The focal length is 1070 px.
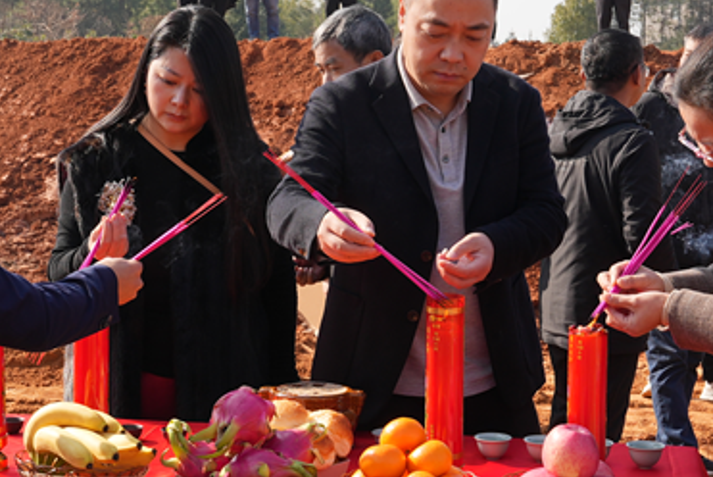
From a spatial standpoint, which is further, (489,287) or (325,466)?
(489,287)

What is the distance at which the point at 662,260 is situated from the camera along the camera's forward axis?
4271 mm

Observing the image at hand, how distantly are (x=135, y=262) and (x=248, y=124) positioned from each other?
2.99 ft

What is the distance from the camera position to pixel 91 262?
2.38 metres

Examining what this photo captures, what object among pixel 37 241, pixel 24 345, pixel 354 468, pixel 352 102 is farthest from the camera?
pixel 37 241

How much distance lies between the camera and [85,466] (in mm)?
1961

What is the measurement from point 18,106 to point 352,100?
13.1 metres

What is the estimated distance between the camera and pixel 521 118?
9.02 feet

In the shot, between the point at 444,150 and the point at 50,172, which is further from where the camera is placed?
the point at 50,172

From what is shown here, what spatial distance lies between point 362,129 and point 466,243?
1.70ft

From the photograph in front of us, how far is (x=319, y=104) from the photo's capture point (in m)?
2.72

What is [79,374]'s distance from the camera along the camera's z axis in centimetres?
240

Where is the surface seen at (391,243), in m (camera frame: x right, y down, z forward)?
(0.08, 0.01, 2.64)

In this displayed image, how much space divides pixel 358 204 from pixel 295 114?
1104 centimetres

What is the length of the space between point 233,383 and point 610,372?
1.70 m

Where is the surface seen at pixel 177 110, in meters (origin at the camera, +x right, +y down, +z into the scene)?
(-0.48, -0.34, 2.84)

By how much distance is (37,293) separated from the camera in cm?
178

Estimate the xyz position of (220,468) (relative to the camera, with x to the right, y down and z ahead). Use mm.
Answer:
(-245, 412, 1898)

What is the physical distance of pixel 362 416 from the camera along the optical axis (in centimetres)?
256

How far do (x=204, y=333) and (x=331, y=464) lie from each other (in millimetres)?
916

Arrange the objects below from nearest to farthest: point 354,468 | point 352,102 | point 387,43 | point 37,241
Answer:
point 354,468 → point 352,102 → point 387,43 → point 37,241

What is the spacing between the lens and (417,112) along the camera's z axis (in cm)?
271

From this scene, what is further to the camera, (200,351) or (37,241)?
(37,241)
